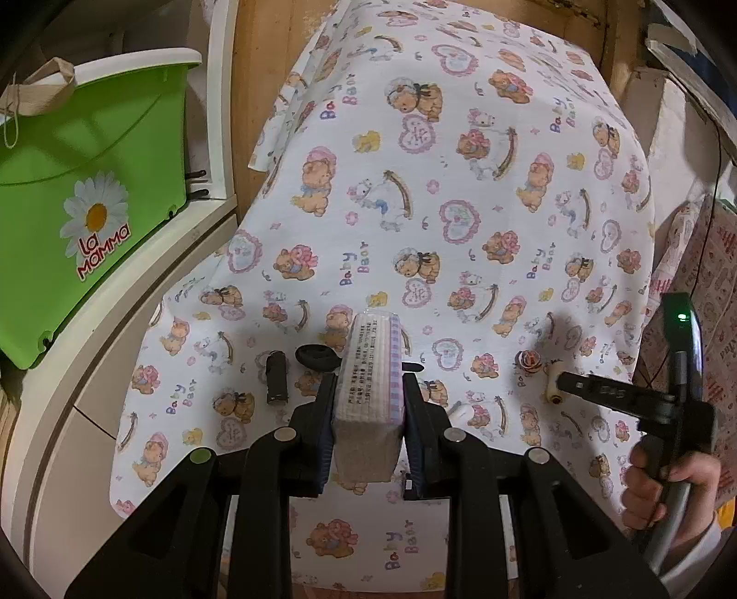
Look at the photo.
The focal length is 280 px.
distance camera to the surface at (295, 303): 9.2in
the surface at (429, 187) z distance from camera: 7.4in
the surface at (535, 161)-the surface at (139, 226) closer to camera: The surface at (535, 161)
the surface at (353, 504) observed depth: 6.5in
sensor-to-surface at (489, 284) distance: 9.1in
